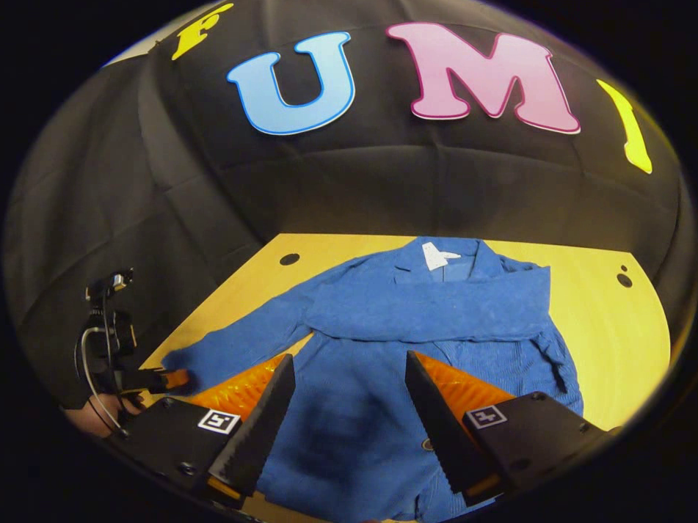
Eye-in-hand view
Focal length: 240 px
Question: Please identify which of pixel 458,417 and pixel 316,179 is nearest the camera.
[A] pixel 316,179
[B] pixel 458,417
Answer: [B] pixel 458,417

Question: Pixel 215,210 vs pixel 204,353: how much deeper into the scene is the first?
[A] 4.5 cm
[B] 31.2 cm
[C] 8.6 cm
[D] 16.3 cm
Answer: [B] 31.2 cm

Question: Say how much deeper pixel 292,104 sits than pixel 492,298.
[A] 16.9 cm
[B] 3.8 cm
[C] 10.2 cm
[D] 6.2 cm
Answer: [D] 6.2 cm

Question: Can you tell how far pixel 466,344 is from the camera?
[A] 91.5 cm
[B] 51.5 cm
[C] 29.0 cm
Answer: [C] 29.0 cm

